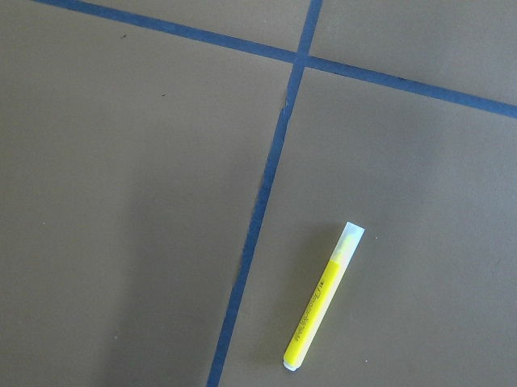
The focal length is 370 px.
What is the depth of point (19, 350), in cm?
33.4
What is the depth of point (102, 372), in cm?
33.0
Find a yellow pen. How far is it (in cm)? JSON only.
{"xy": [296, 350], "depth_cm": 31.5}
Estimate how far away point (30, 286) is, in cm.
33.4
